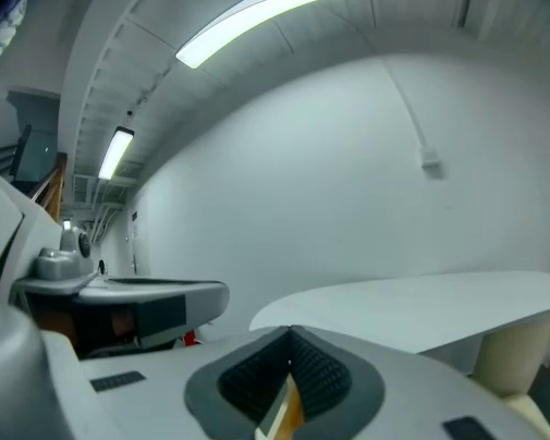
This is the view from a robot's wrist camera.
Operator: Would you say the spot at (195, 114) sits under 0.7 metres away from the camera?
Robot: no
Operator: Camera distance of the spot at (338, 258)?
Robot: 82.6 centimetres
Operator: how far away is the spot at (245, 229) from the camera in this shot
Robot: 116.5 centimetres
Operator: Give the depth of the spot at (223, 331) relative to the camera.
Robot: 122.0 centimetres
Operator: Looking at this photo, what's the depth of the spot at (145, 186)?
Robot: 233.5 centimetres
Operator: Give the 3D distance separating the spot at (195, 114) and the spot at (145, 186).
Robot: 145.5 centimetres
